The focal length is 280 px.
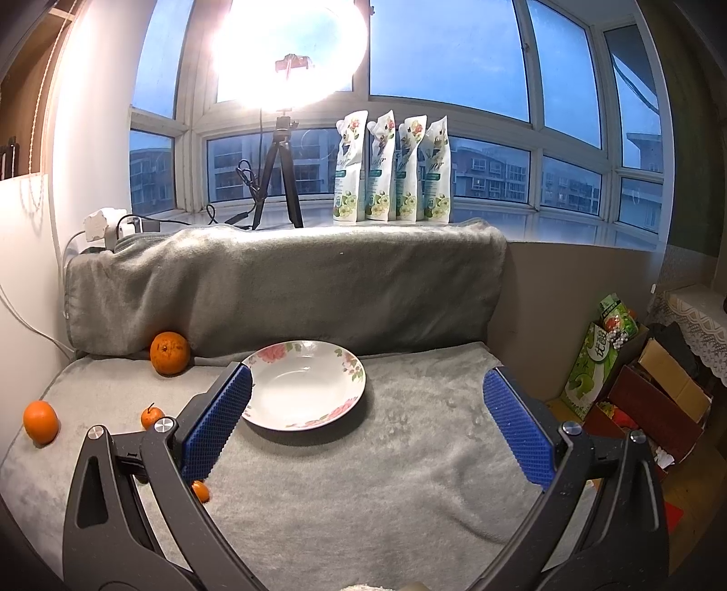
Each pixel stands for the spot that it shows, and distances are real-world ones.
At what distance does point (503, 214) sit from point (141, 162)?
1573mm

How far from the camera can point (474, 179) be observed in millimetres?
1175

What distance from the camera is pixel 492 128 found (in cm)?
104.5

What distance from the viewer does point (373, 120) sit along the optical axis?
0.977 m

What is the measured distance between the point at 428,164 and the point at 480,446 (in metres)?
0.521

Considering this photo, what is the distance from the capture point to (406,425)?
0.301 metres

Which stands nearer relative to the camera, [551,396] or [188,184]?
[551,396]

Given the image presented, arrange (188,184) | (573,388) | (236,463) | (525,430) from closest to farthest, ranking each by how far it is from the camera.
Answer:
(525,430), (236,463), (573,388), (188,184)

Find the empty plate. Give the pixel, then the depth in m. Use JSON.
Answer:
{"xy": [304, 387], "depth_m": 0.361}

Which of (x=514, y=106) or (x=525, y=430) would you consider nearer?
(x=525, y=430)

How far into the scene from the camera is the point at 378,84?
3.130 ft

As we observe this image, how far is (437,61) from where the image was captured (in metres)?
0.926

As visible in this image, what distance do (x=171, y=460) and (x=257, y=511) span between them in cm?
21.8

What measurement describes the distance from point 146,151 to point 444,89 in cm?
124.5

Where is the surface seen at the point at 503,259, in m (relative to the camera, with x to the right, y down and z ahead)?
(0.222, -0.044, 0.411)

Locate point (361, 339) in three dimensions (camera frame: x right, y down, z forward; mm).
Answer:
(-7, 82, 432)

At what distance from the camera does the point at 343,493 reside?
0.701ft

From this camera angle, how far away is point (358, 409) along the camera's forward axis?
0.328 meters
